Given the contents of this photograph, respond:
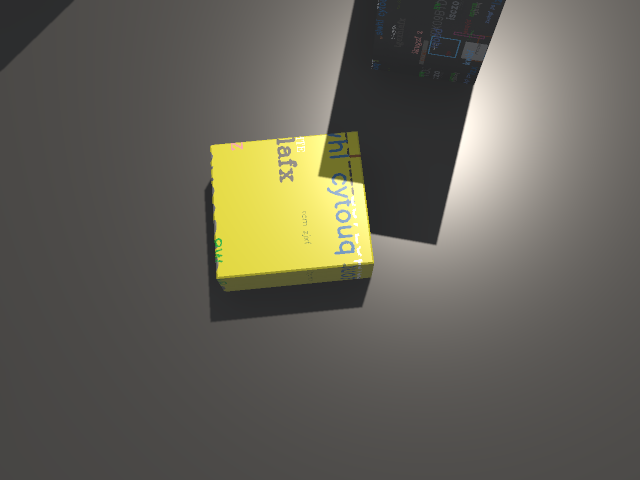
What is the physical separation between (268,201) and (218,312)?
0.207 ft

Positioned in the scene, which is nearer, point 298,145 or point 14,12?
point 298,145

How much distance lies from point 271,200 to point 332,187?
0.031m

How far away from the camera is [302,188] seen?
0.341 m

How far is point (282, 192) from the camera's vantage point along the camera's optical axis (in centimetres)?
34.1

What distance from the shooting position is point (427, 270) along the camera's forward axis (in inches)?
14.00

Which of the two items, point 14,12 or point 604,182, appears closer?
point 604,182

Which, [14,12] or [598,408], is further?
[14,12]

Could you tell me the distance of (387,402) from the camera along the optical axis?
0.335m

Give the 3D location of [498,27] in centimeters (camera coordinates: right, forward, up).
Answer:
(10.4, 40.0, 12.4)

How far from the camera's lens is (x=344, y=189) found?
0.341m

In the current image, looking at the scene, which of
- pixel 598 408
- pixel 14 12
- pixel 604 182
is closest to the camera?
pixel 598 408

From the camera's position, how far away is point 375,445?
1.080 feet

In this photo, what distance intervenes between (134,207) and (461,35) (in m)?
0.194

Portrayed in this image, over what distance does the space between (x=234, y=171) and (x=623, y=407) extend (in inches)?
8.79

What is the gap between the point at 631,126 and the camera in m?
0.379

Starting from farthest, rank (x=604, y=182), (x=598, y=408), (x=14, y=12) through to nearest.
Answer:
(x=14, y=12) > (x=604, y=182) > (x=598, y=408)

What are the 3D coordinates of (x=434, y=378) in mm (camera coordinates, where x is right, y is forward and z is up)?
(57, 339, -68)

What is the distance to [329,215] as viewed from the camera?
337mm

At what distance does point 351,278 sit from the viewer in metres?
0.352

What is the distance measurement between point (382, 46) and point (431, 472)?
0.723 feet

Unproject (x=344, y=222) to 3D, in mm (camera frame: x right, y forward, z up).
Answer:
(12, 336, 9)

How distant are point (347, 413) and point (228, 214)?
0.114m
